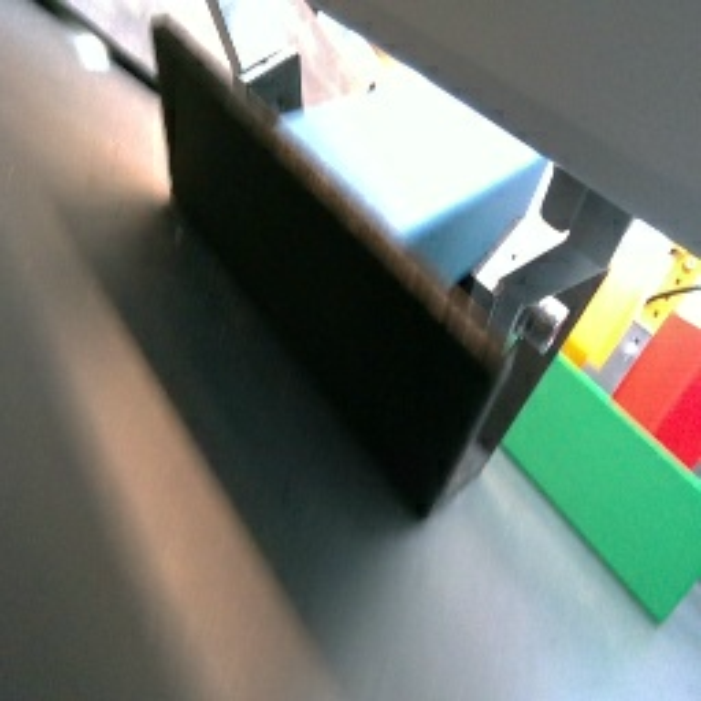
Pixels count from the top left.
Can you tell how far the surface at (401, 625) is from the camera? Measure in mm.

71 millimetres

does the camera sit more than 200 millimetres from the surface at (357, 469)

no

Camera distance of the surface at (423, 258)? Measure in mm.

115 millimetres

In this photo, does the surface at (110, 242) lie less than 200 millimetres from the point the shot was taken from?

yes

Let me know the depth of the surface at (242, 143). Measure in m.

0.107 metres

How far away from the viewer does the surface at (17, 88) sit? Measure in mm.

126 millimetres

